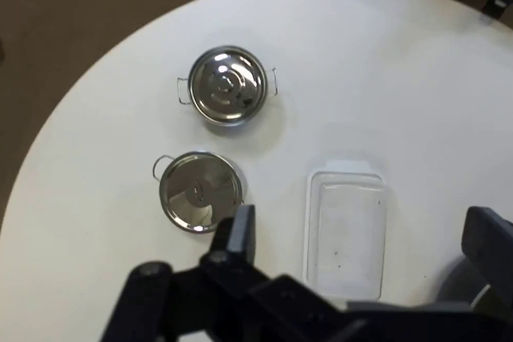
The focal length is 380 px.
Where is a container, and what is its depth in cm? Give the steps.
Location: (351, 239)
Endpoints: (341, 298), (348, 172)
Apparent size = √((348 - 341)² + (298 - 172)²) = 126 px
True size ≈ 17.3 cm
Depth = focal length · true size / apparent size = 380 · 17.3 / 126 = 52.2 cm
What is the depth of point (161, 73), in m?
0.531
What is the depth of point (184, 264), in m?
0.541
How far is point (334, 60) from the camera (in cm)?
50.9
